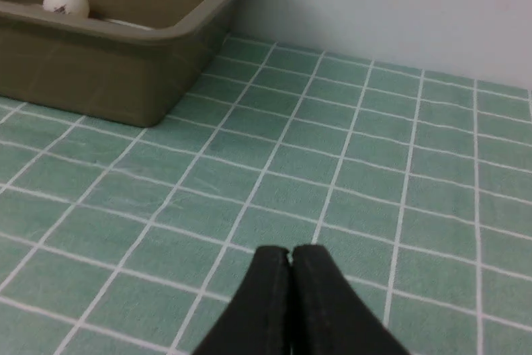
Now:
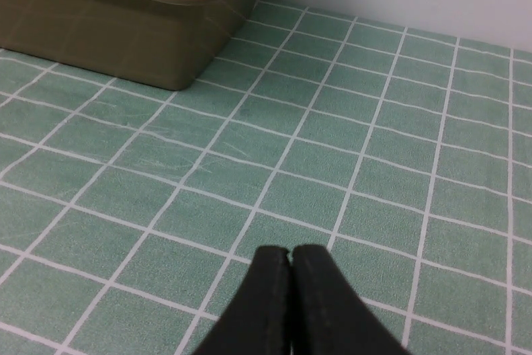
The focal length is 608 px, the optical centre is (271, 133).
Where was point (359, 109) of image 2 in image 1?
[329, 141]
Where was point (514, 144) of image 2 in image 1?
[480, 173]
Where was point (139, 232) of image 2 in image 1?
[109, 271]
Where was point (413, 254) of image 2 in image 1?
[384, 285]
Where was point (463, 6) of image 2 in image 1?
[427, 39]
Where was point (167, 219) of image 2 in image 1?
[137, 257]
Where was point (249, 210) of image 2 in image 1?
[220, 245]
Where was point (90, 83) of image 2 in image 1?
[59, 121]
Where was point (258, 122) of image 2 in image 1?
[228, 157]
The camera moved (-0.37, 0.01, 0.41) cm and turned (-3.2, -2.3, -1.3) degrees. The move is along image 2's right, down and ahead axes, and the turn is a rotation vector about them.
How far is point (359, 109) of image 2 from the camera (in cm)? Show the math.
Same point in image 1: (329, 141)
Lens distortion: small
Corrected for the turn = (329, 141) rotated by (3.2, 2.3, 1.3) degrees = (354, 109)
Disparity in x = 354 - 359 = -5 px, too small to triangulate
Depth ~ 46.2 cm
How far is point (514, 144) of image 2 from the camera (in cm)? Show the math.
Same point in image 1: (480, 173)
Lens distortion: small
Corrected for the turn = (480, 173) rotated by (3.2, 2.3, 1.3) degrees = (507, 144)
Disparity in x = 507 - 514 = -7 px, too small to triangulate
Depth ~ 44.4 cm
